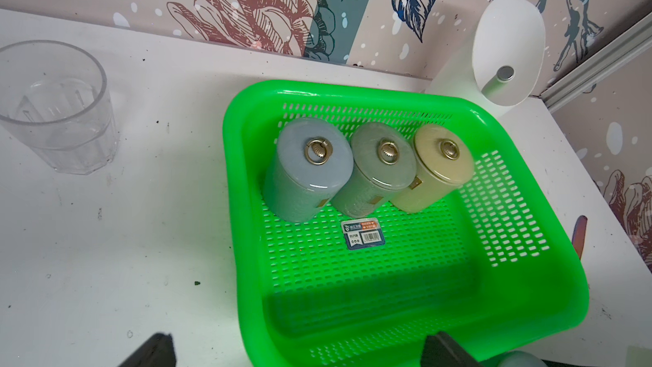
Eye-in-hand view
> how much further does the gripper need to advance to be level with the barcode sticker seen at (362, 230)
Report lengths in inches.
9.0 in
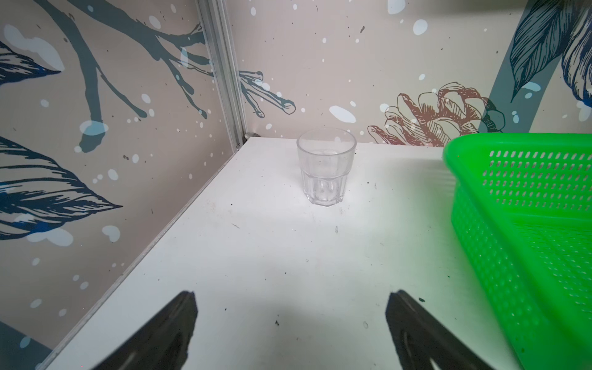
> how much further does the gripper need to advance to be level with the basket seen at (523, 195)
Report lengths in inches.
6.4 in
